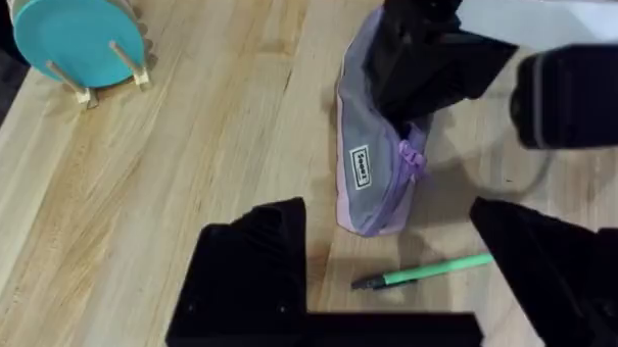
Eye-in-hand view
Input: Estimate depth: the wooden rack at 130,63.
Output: The wooden rack at 130,63 has a depth from the camera of 41.0 cm.
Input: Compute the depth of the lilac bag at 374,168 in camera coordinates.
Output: In this image, the depth of the lilac bag at 374,168 is roughly 32.2 cm.
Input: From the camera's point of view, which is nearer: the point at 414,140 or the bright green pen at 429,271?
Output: In the comparison between the point at 414,140 and the bright green pen at 429,271, the closer to the camera is the point at 414,140.
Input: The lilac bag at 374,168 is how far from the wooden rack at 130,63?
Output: As the crow flies, the wooden rack at 130,63 to the lilac bag at 374,168 is 29.2 cm.
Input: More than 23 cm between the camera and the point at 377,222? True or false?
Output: True
